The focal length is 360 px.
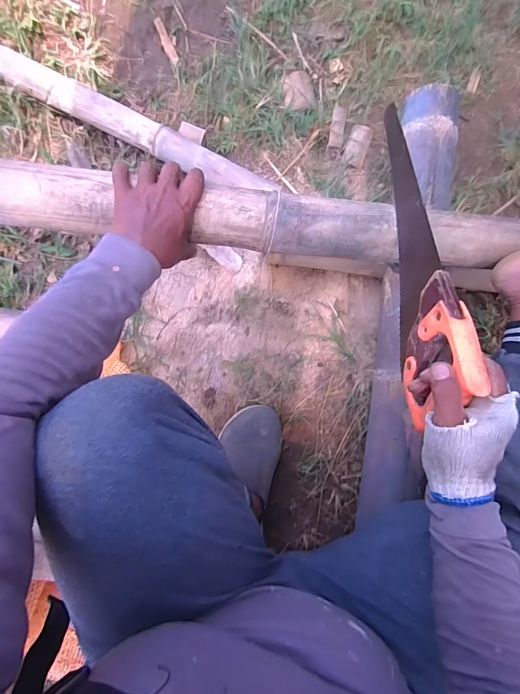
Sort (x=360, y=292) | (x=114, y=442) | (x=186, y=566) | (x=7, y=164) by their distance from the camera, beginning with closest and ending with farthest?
(x=114, y=442) < (x=186, y=566) < (x=7, y=164) < (x=360, y=292)

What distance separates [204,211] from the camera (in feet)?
1.493

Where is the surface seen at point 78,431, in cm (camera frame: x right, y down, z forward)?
(-12.8, 6.0, 25.2)

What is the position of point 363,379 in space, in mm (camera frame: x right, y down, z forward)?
(193, 60, 660)

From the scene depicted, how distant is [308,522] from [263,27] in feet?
3.601

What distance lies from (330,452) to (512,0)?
3.816 feet

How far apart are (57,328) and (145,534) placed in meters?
0.183

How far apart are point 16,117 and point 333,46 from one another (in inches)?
28.78

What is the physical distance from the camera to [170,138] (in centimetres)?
67.6

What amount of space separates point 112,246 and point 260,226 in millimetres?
191

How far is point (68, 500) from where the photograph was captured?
0.243 metres

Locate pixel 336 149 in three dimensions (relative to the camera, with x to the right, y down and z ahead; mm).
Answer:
(173, -445, 806)

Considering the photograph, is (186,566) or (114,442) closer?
(114,442)

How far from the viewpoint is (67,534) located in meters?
0.250

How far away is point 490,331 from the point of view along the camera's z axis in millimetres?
670

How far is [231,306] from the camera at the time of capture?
693mm

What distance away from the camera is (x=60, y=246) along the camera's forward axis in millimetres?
703

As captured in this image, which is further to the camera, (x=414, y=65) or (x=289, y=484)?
(x=414, y=65)

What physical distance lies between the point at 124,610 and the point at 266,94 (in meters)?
0.957

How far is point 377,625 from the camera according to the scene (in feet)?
1.334

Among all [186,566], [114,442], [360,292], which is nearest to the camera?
[114,442]

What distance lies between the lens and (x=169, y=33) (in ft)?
2.724

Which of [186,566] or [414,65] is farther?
[414,65]
